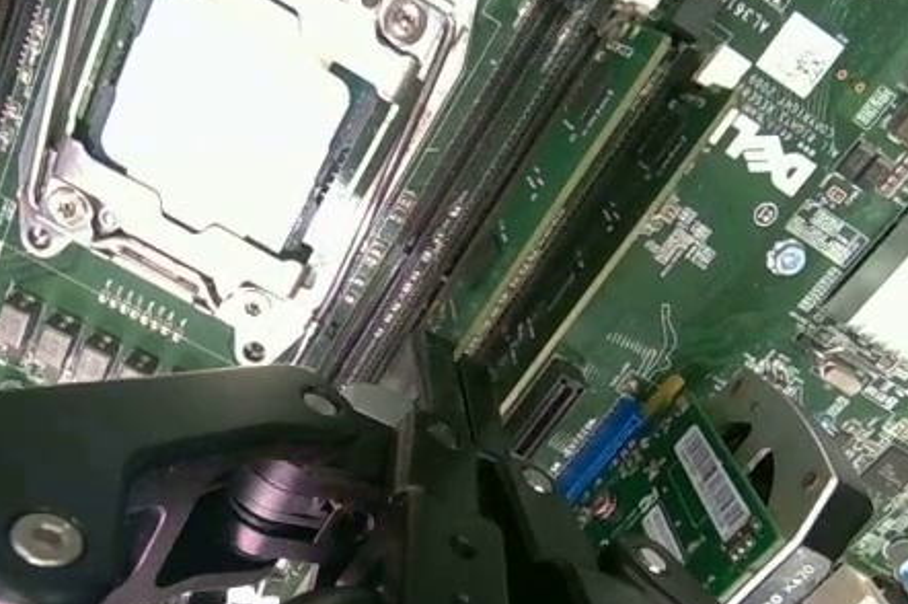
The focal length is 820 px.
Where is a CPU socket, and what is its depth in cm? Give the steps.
Location: (243, 93)
Endpoints: (43, 77), (404, 166)
Span in pixels = √((404 − 43)² + (166 − 77)²) = 372 px
True span ≈ 7.9 cm
Distance = focal length × true span / span in pixels = 820 × 7.9 / 372 = 17.4 cm
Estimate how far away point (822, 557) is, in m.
0.137
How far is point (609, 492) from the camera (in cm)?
19.0
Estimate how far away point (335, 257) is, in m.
0.185
